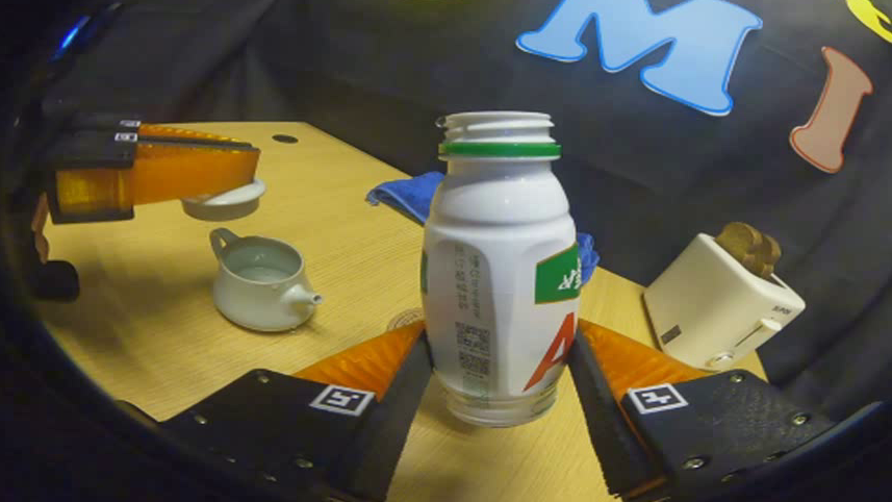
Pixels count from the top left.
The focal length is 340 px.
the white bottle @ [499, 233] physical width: 53 millimetres
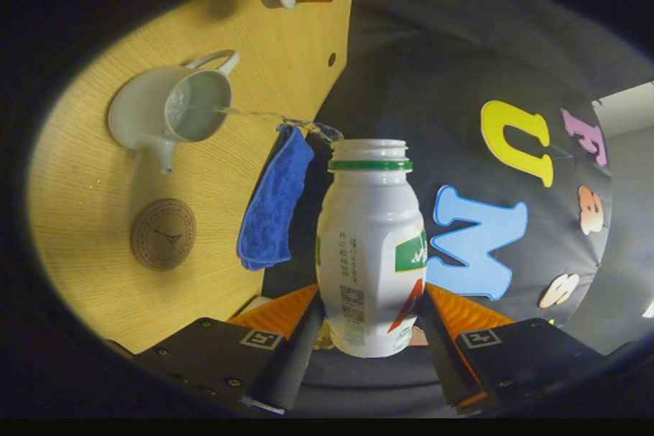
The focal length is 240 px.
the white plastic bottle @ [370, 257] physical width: 53 millimetres
